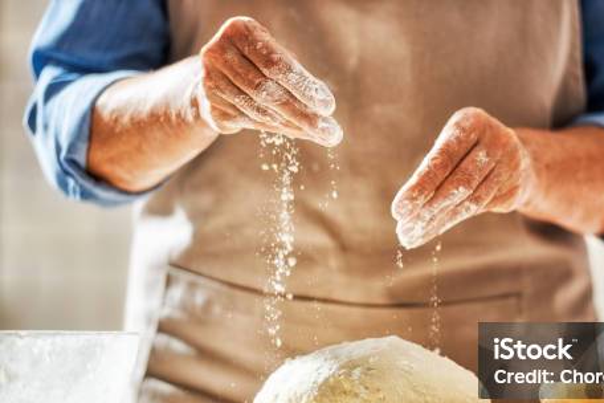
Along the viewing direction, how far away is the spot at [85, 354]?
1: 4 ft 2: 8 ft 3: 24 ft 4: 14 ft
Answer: 1
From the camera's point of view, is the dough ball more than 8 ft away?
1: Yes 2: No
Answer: 2
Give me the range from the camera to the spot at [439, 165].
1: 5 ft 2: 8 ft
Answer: 1
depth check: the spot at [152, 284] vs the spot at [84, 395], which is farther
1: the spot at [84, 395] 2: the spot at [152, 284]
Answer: 2
